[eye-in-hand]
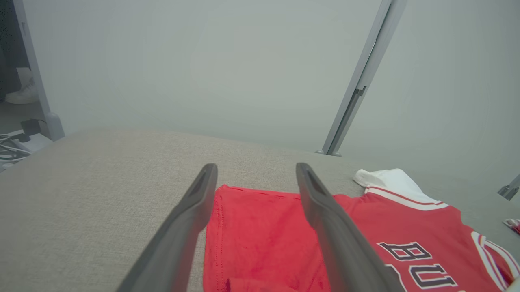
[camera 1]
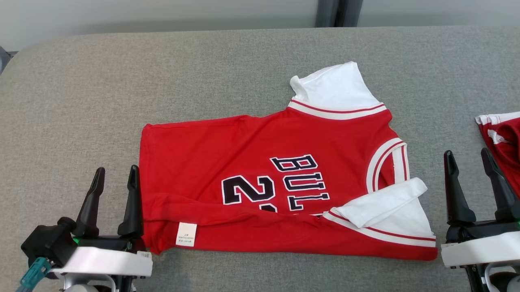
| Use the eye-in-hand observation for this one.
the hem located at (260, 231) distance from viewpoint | 22.6 cm. |
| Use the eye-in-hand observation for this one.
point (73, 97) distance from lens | 61.7 cm. |
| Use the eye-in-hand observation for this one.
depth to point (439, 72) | 64.1 cm. |
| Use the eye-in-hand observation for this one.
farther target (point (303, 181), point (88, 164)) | Point (88, 164). |
